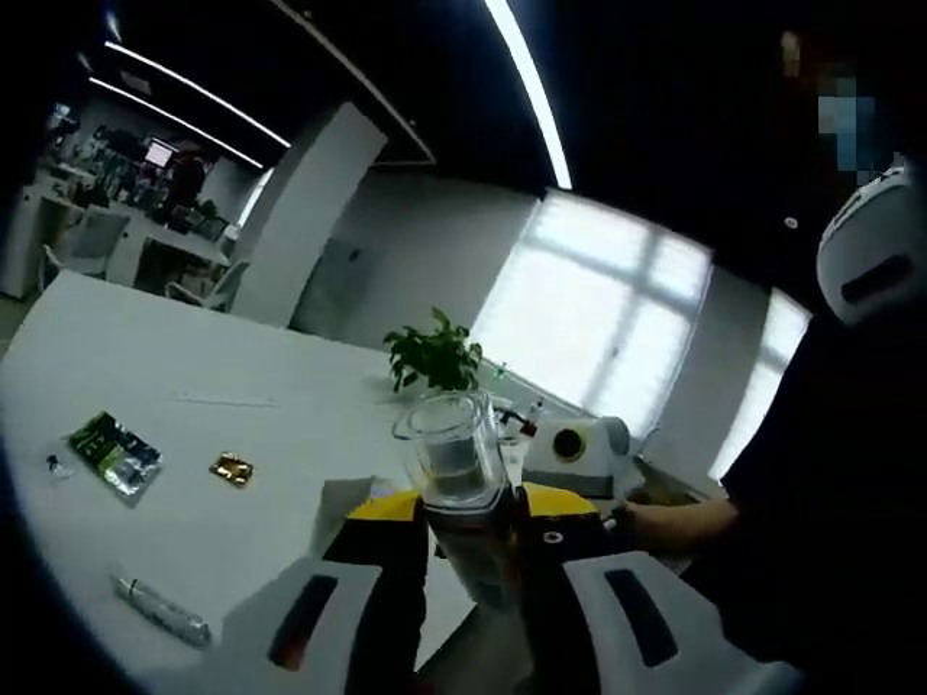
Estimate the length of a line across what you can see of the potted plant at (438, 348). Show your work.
Real span ≈ 37.3 cm
Edge pixels: (391, 350), (481, 348)
Span in pixels = √((481 − 391)² + (350 − 348)²) = 90 px
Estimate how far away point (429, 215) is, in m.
3.149
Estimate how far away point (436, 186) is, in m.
3.198
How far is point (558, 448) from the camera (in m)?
0.227
